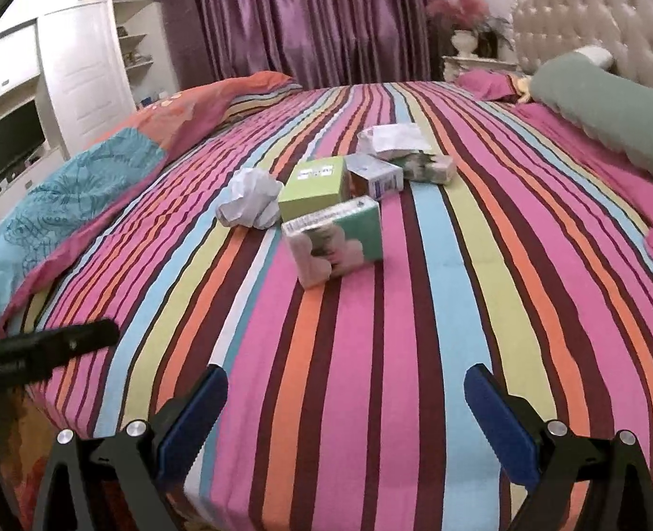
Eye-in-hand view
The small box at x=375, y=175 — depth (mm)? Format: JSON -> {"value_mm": 294}
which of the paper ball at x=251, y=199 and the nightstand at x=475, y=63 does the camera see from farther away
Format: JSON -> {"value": "nightstand"}
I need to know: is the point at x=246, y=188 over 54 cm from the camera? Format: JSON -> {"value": false}
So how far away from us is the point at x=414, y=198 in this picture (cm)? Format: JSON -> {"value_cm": 30.9}
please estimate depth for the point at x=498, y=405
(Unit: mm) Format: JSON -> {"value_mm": 75}
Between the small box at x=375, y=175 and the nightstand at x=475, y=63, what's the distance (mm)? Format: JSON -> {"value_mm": 1638}
